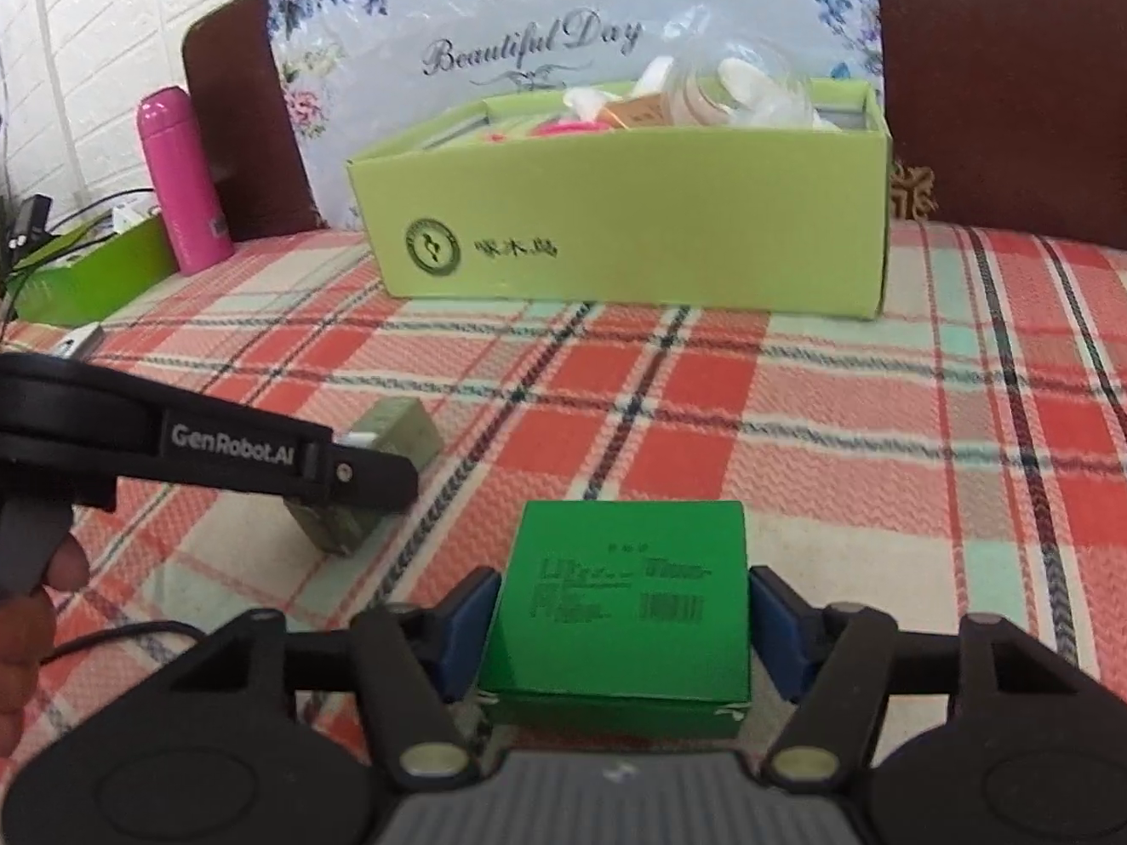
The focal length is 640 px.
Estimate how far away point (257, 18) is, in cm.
41.1
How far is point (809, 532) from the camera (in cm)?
18.8
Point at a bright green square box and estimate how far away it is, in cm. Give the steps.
Location: (619, 627)
Edges: (494, 619), (748, 619)
Size in pixels = 748 - 494 = 254 px
Physical size: about 5.1 cm
Distance from the camera = focal length * physical size / size in pixels = 640 * 5.1 / 254 = 12.9 cm
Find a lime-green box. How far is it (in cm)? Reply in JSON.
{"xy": [704, 216], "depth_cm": 26.4}
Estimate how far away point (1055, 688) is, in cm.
6.5
